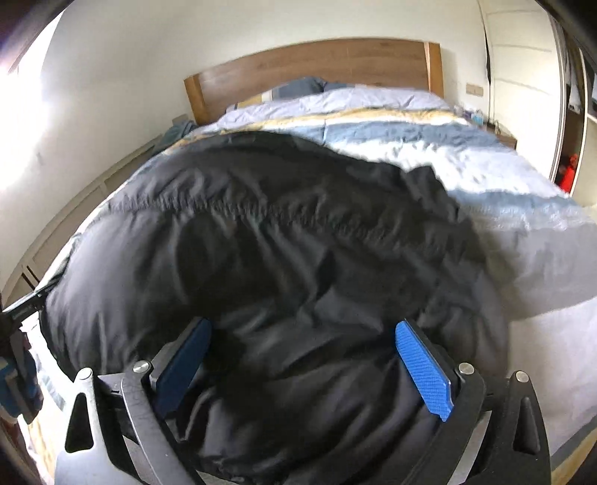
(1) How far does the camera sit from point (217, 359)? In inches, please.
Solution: 4.2 inches.
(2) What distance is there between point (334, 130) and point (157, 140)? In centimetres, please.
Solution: 168.3 centimetres.
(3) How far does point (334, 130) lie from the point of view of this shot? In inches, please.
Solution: 28.9 inches.
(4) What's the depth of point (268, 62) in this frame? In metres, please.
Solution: 1.134 metres.
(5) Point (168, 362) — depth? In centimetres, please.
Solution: 6.9 centimetres.
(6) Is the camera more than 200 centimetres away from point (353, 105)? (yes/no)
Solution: No.
